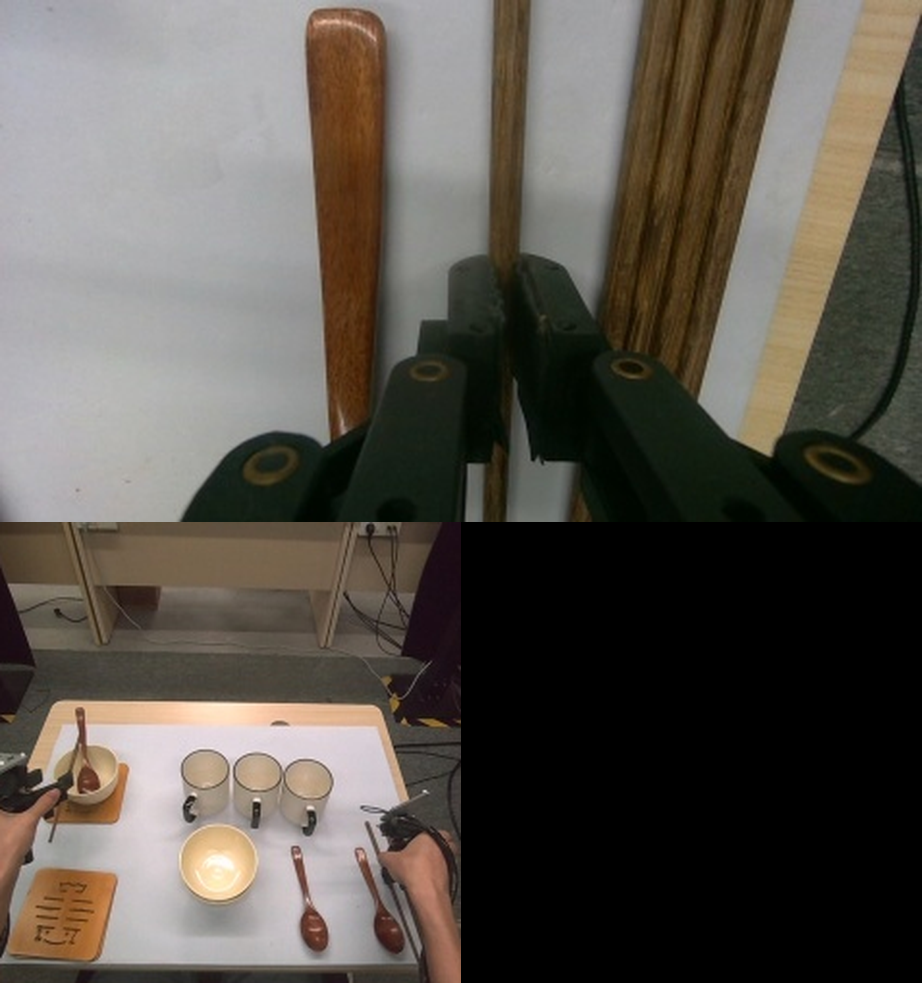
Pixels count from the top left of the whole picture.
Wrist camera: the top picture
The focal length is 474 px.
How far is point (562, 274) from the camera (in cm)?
8.8
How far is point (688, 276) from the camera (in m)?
0.102
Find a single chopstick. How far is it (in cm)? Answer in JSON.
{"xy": [505, 131], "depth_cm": 9.9}
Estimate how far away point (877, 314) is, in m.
0.757
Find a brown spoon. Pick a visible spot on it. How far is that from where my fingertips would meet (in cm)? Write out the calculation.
Where the fingertips would meet: pixel (498, 297), depth ≈ 11.2 cm
Brown spoon: pixel (346, 177), depth ≈ 9.7 cm
Forward = object depth - fingertip depth = 9.7 - 11.2 = -1.5 cm
Right of the fingertips ≈ -3.2 cm
Down from the fingertips ≈ -2.6 cm
Straight-line distance = √(forward² + right² + down²) = √((-1.5)² + (-3.2)² + (-2.6)²) = 4.4 cm
